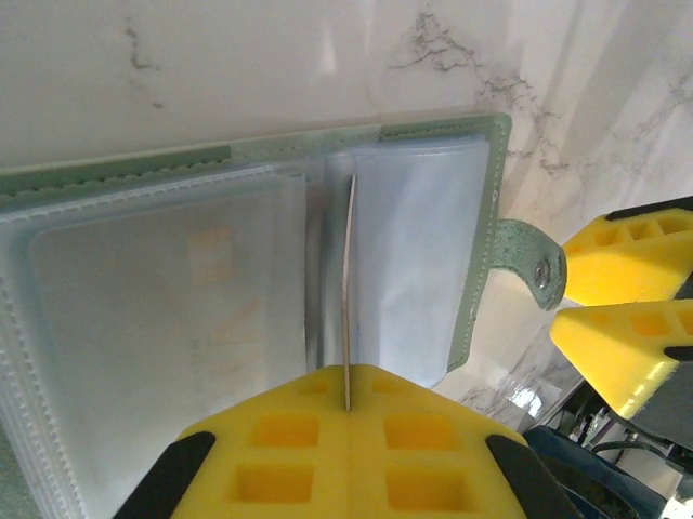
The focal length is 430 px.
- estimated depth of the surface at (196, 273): 0.090 m
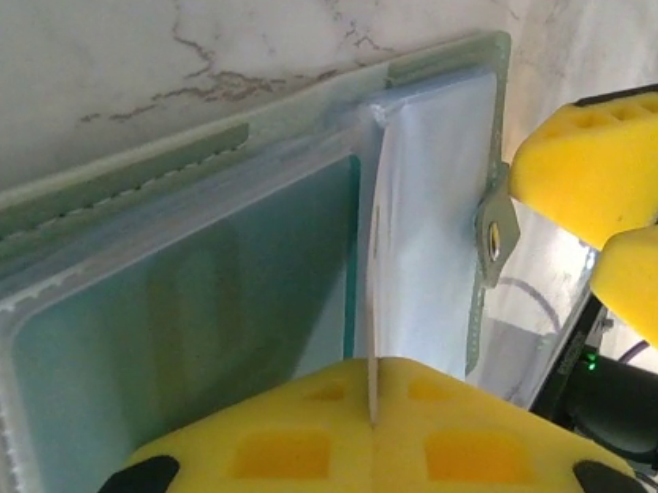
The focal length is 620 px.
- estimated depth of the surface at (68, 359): 0.066 m
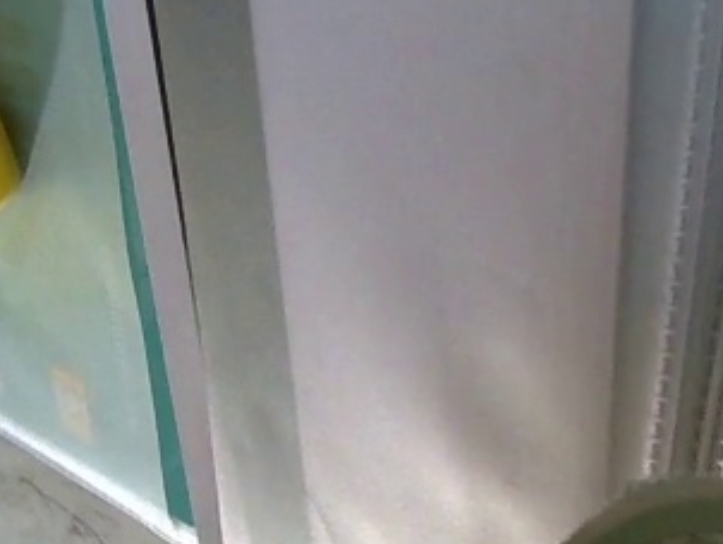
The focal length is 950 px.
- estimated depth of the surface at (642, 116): 0.065 m
